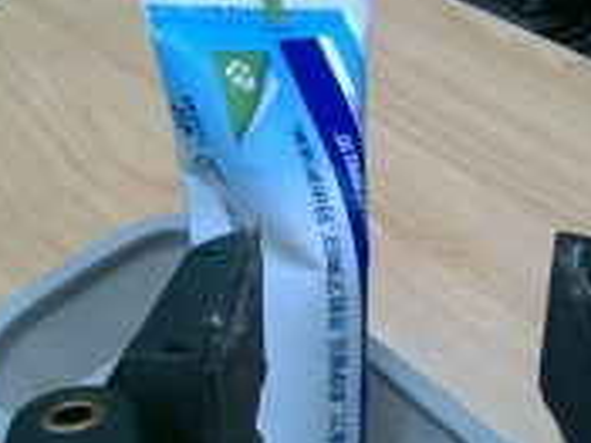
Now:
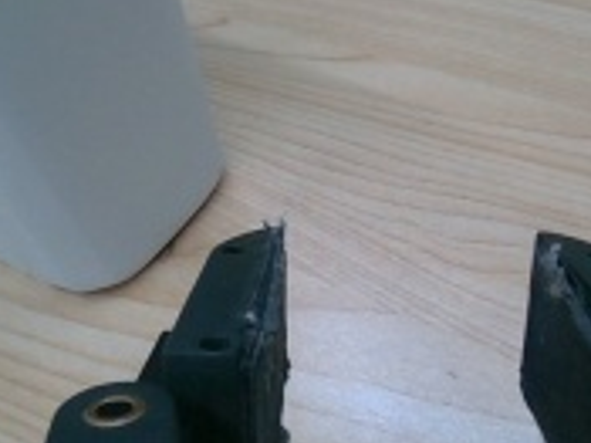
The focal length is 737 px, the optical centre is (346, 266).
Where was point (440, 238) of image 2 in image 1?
out of view
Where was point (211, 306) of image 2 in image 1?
on the gripper
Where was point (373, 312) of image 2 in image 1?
out of view
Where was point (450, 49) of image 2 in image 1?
out of view
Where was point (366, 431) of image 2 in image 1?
out of view
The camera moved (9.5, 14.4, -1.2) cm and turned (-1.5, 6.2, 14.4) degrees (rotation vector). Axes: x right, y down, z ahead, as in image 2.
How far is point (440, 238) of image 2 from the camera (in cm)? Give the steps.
In image 1: out of view, so can't triangulate
Depth ≈ 21.2 cm
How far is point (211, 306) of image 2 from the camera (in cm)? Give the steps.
In image 1: it moves with the camera, so can't triangulate
Depth ≈ 8.5 cm
